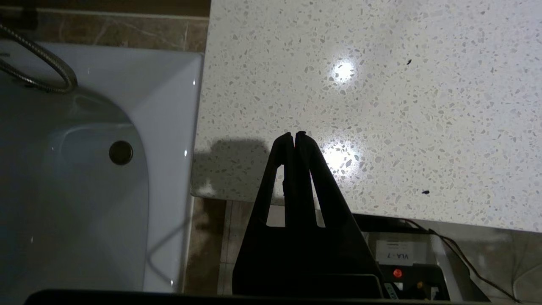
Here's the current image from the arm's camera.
How far back from the lens is the spot at pixel (431, 92)? Measure in m.
=> 0.247 m
Could you work out the distance between the spot at pixel (493, 193) and the spot at pixel (504, 184)? Measure in m.
=> 0.012 m
How far back from the lens is the spot at pixel (490, 207)? Measure in m.
=> 0.240 m
Depth to the spot at pixel (251, 51), please. Measure in m.
=> 0.260 m
